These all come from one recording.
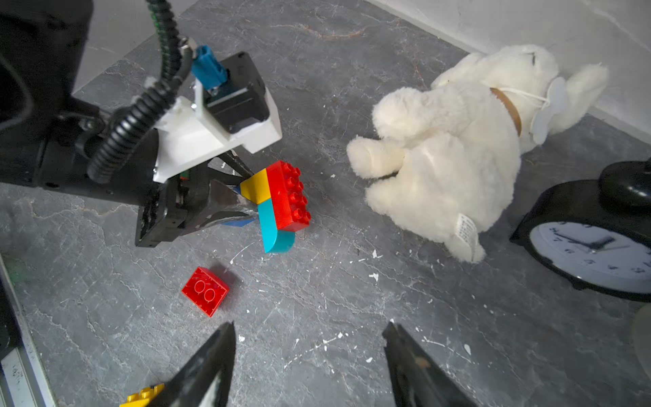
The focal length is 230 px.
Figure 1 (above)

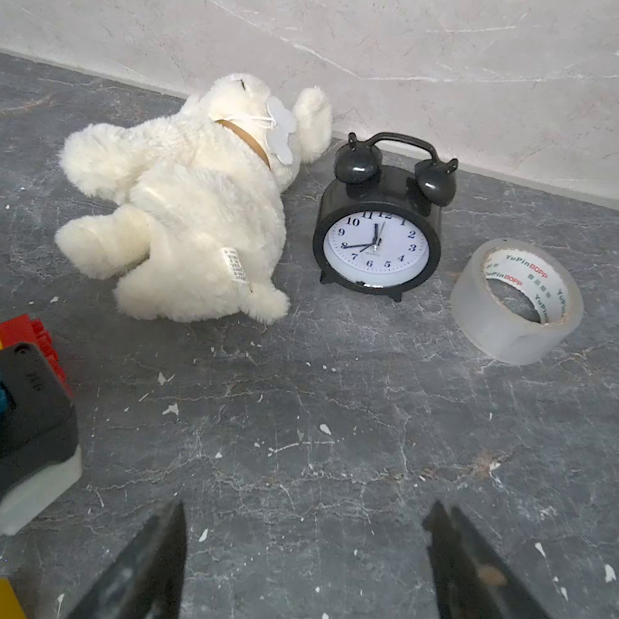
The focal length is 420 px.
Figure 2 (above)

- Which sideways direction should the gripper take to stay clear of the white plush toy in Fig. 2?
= right
